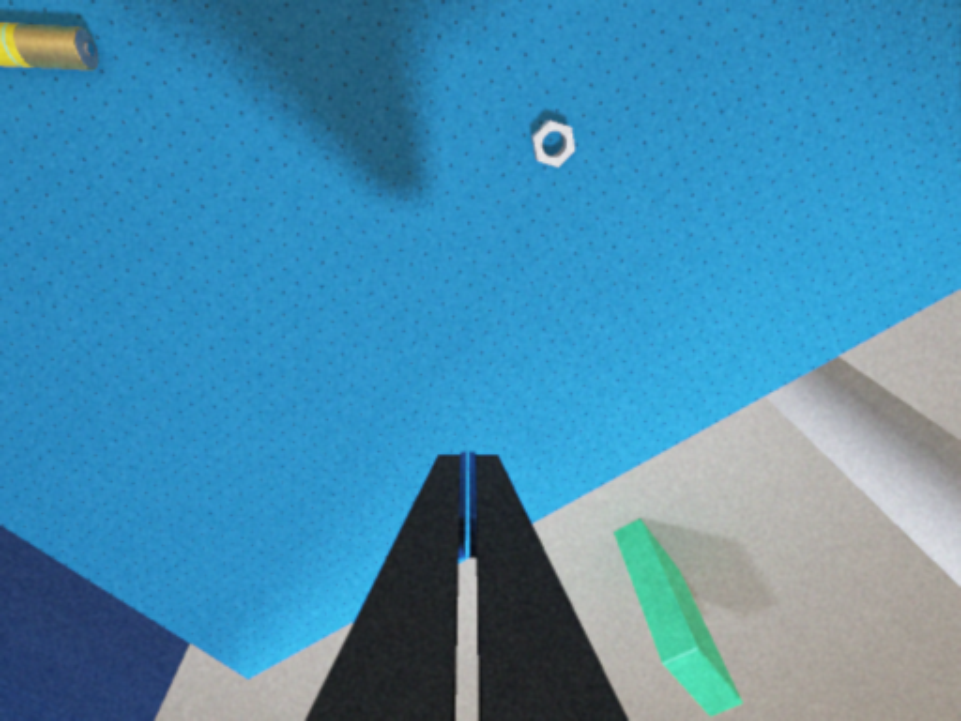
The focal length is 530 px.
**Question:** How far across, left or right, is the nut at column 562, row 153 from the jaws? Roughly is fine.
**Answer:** Right by 4 centimetres

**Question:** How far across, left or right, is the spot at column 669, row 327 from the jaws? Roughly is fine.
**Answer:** Right by 10 centimetres

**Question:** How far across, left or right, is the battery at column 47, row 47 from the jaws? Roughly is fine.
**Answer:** Left by 15 centimetres

